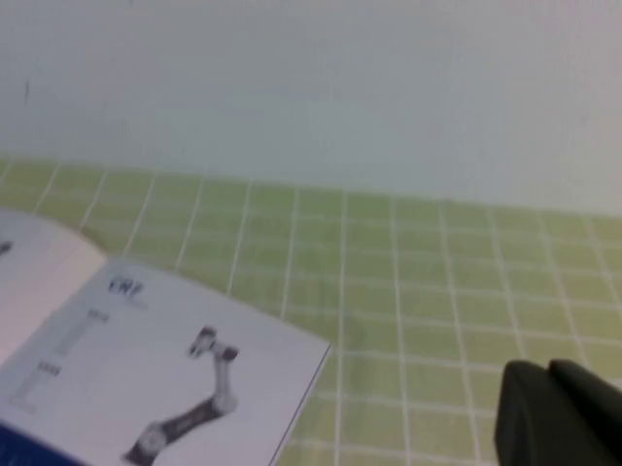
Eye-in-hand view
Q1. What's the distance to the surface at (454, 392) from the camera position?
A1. Estimated at 43.6 centimetres.

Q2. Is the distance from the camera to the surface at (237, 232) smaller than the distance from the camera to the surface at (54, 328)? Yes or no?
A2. No.

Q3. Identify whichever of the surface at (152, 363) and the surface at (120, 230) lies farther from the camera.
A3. The surface at (120, 230), it's more distant.

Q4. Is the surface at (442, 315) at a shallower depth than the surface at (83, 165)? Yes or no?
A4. Yes.

